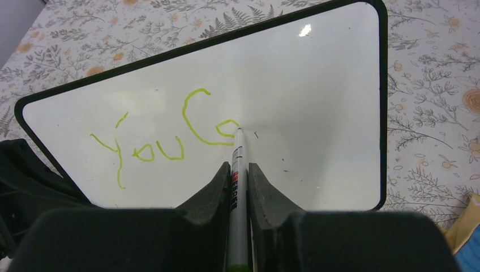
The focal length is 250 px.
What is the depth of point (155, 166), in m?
0.226
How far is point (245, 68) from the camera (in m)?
0.186
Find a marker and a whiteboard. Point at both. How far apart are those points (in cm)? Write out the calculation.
Marker: pixel (237, 246), depth ≈ 8.5 cm
Whiteboard: pixel (287, 79), depth ≈ 19.1 cm
Gap across the image ≈ 9.1 cm
Depth gap = 19.1 − 8.5 = 10.6 cm
Straight-line distance = √(gap across the image² + depth gap²) = √(9.1² + 10.6²) = 14.0 cm
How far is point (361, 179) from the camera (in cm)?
23.2
